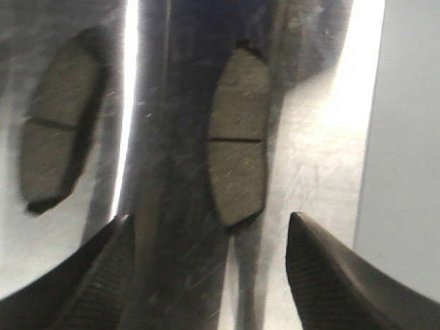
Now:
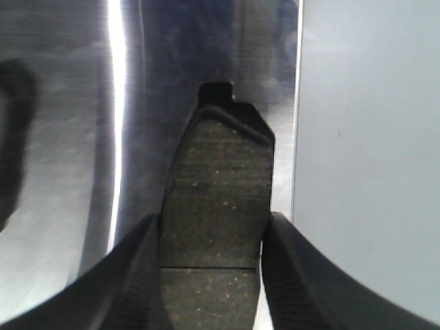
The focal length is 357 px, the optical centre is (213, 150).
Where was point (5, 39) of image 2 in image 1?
[81, 9]
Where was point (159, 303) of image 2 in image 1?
on the gripper
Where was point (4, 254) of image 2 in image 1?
[67, 221]
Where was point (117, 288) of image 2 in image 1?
on the gripper
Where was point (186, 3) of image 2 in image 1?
out of view
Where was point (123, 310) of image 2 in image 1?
on the gripper
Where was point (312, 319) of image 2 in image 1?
on the gripper
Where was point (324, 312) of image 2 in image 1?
on the gripper
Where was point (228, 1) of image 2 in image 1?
out of view
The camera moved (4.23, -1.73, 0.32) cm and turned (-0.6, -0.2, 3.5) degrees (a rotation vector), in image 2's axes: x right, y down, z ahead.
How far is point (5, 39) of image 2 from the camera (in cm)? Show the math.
In image 1: (81, 9)
Lens distortion: small
With the camera's turn undone = (81, 9) rotated by (0.6, 0.2, -3.5) degrees = (73, 13)
Shift in x = 73 - 5 = 68 px
Pixels from centre = 73 - 213 = -140 px
Depth = (focal length × move right - pixels from centre × move ahead) / shift = (357 × 4.23 - (-140) × 0.32) / 68 = (1510.11 - (-44.8)) / 68 = 1554.91 / 68 = 22.9 cm
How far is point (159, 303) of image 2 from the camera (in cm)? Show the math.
In image 1: it moves with the camera, so can't triangulate
Depth ≈ 11.5 cm
